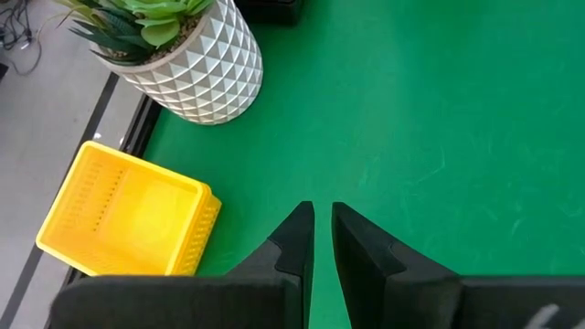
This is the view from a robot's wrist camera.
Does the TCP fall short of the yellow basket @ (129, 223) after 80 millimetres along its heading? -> Yes
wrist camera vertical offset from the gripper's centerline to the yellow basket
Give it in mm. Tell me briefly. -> Estimate: 120 millimetres down.
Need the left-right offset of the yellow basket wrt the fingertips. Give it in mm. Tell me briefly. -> Approximately 201 millimetres to the left.
